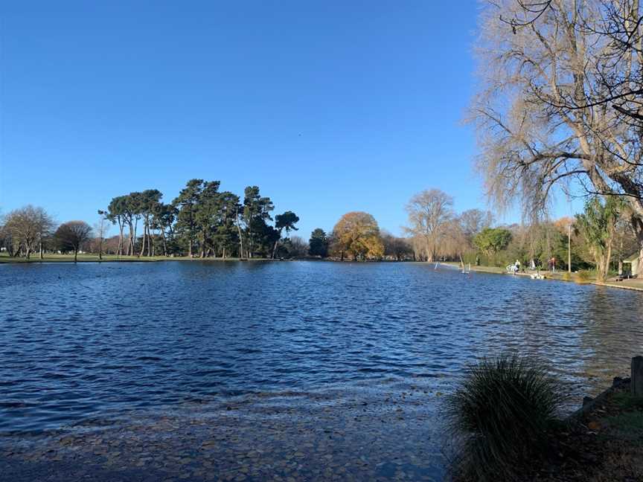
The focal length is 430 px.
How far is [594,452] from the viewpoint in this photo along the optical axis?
3.81 m

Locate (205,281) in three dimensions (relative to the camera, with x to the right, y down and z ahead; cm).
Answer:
(-866, 304, 3225)

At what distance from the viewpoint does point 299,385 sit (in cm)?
759

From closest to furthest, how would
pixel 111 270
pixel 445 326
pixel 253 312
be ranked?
pixel 445 326 → pixel 253 312 → pixel 111 270

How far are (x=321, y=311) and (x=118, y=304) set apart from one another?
28.8ft

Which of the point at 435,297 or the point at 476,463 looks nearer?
the point at 476,463

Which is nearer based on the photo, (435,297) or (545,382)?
(545,382)

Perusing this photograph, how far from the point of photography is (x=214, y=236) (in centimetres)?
7944

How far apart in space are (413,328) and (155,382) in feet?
27.3

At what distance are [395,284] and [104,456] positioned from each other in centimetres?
2952

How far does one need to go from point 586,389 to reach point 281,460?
5.44 meters

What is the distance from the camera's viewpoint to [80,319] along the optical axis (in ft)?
48.1

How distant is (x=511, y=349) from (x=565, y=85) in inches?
268

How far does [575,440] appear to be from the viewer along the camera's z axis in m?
4.09

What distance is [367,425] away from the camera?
5555 mm

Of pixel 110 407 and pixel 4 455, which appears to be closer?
pixel 4 455

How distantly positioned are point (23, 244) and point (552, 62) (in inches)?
2701

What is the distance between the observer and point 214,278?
35.7 metres

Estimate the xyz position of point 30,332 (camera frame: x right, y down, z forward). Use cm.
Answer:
(-821, 259, 1214)

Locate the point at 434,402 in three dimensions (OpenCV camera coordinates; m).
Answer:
(1.72, 2.45, 6.55)

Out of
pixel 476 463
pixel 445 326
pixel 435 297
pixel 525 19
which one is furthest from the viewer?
pixel 435 297

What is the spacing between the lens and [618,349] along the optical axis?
10453 millimetres

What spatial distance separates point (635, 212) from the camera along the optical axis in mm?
10398
